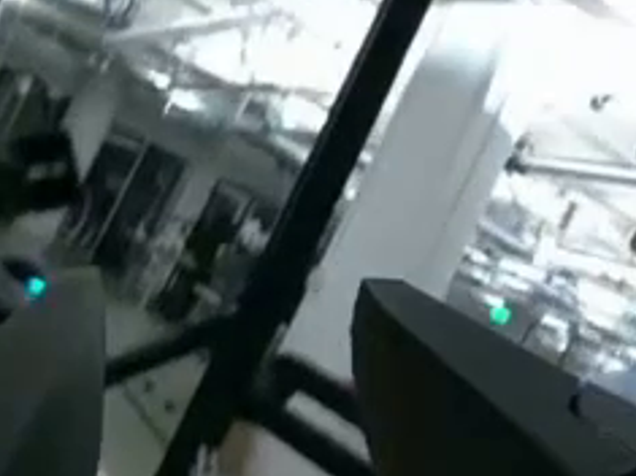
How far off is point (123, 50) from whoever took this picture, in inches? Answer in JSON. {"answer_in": 211.4}
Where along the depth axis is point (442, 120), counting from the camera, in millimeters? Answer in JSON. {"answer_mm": 4818}
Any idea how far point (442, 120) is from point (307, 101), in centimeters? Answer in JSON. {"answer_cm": 100.3}
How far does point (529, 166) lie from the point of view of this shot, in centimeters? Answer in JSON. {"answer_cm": 518.7}
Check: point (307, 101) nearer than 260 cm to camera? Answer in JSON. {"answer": false}
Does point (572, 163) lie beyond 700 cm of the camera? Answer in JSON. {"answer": false}
